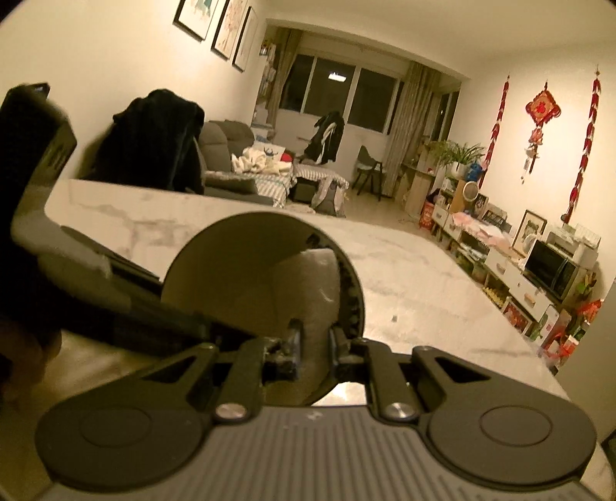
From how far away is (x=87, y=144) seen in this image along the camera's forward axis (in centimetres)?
76.1

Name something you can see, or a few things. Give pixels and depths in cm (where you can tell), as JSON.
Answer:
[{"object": "sofa", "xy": [231, 154], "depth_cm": 210.7}, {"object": "bowl", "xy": [231, 270], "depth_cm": 12.9}, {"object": "chair", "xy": [154, 135], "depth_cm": 79.3}, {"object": "marble table", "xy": [404, 278], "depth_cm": 36.9}, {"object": "pale sponge", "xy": [308, 285]}]

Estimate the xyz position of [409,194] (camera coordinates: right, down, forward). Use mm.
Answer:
(1317, -901, 3951)

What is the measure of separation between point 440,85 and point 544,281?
3727mm

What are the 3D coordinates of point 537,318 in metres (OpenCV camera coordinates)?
(1.417, 0.399, 1.426)

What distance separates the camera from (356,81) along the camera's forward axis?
3912mm

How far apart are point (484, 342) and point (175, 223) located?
0.418 metres

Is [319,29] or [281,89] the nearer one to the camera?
[319,29]

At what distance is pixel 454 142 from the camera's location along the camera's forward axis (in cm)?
311.5

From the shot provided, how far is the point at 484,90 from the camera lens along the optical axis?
2683mm

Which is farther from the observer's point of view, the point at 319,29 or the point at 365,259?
the point at 319,29

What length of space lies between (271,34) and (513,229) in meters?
3.732

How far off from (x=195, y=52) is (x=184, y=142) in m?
1.030

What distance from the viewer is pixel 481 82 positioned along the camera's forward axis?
273.1 centimetres

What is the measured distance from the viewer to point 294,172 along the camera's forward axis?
9.374 feet

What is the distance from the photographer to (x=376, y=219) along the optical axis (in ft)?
10.807

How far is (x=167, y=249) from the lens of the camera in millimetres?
298

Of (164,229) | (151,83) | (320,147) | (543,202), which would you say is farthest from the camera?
(320,147)
